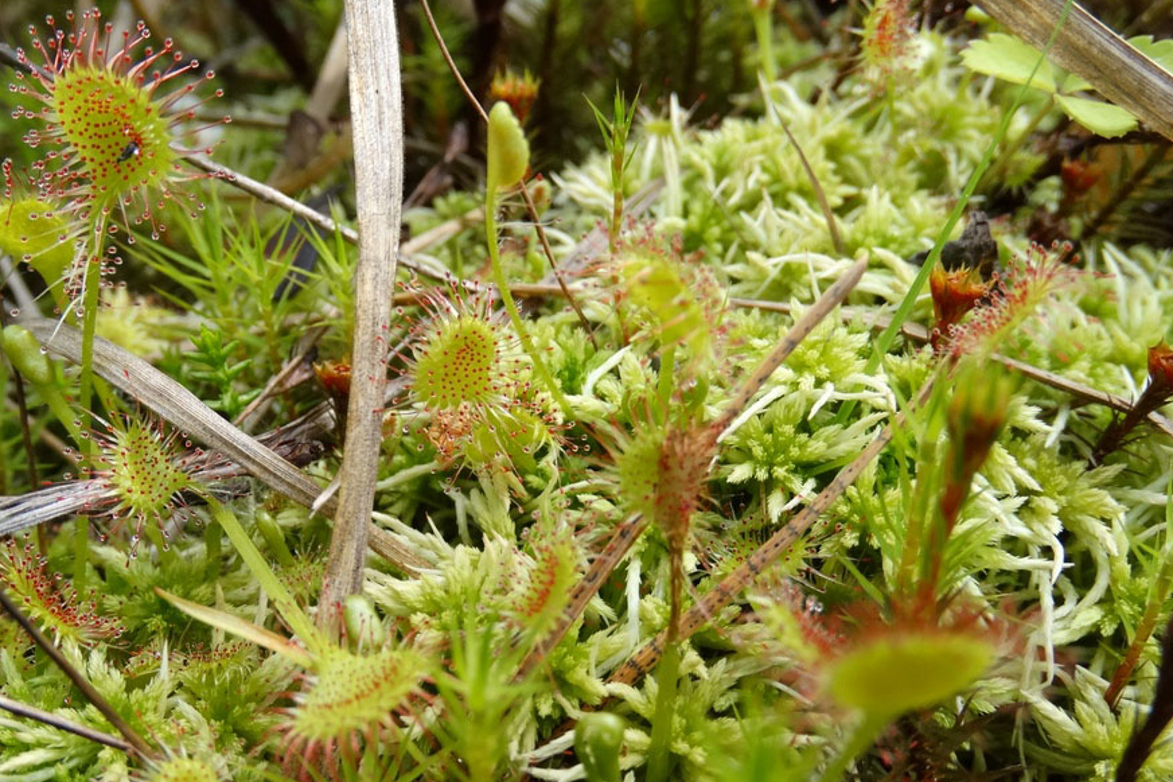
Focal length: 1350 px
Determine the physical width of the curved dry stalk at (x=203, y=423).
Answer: 0.2 centimeters
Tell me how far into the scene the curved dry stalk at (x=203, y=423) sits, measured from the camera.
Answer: 8.9 centimeters
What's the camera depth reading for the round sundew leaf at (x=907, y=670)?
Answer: 5.6 centimeters
